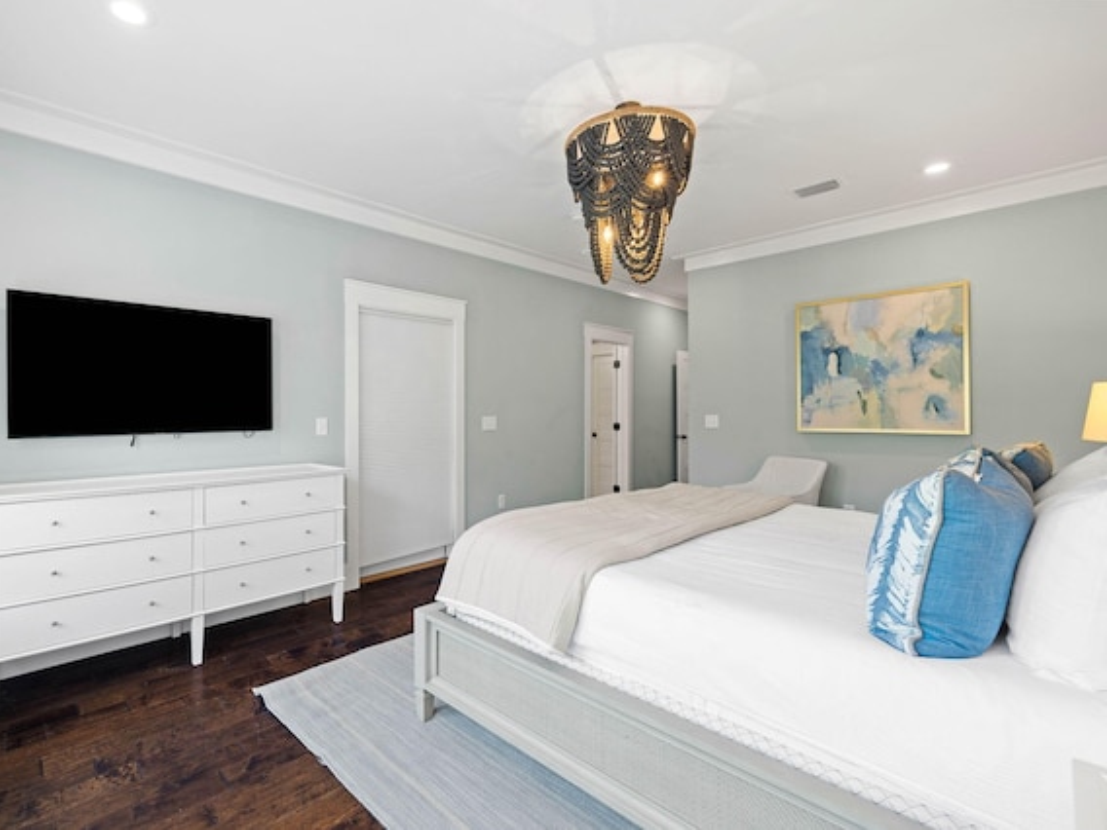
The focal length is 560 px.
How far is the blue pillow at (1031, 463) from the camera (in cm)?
192.7
